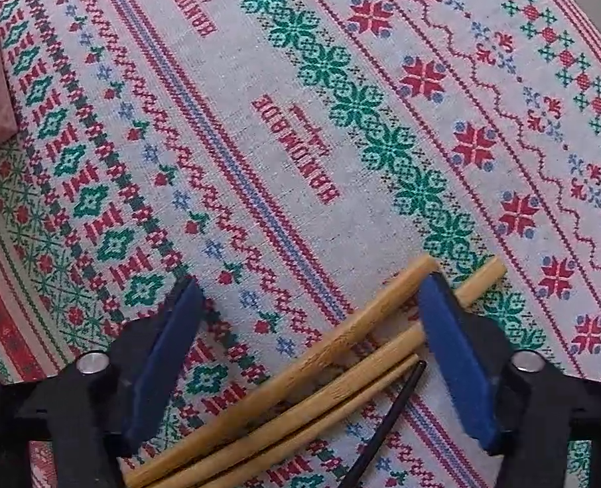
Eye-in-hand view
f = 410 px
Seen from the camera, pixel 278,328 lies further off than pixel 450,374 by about 3.5 cm.
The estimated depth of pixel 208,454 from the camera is 12.9 cm.
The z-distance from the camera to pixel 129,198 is 12.8 cm.
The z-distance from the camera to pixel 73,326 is 13.1 cm.
